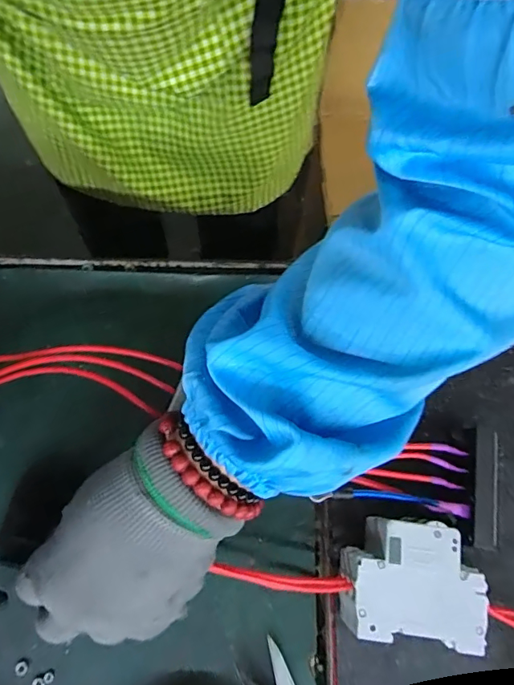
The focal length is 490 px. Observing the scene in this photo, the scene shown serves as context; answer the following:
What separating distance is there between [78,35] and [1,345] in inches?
9.91

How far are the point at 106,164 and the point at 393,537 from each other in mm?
488

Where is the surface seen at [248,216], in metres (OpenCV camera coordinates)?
(-0.013, -0.196, 0.761)

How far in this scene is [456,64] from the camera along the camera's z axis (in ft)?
0.530

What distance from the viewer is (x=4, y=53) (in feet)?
1.529

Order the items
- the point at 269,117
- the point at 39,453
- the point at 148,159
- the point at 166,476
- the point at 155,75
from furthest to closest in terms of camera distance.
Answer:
the point at 148,159 > the point at 269,117 > the point at 155,75 > the point at 39,453 > the point at 166,476

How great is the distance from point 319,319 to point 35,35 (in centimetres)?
42.0

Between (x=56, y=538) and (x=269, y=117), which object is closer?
(x=56, y=538)

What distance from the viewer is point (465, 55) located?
15.7 centimetres

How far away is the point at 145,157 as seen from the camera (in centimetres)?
58.3

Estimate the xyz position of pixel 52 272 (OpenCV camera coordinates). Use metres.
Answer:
(-0.167, -0.057, 0.398)

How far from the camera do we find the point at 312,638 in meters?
0.315

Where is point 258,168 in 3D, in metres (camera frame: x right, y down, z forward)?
(0.001, -0.209, 0.584)

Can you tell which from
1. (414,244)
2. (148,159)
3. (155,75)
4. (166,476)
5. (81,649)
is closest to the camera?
(414,244)

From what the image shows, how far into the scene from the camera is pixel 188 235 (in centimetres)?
92.8

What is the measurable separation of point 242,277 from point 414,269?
0.227 meters

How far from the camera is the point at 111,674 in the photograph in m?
0.308

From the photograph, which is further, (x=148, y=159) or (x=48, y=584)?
(x=148, y=159)

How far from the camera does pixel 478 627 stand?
0.280 m

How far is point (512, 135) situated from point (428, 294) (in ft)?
0.192

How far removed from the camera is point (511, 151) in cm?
15.5

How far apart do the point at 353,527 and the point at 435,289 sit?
0.220 meters
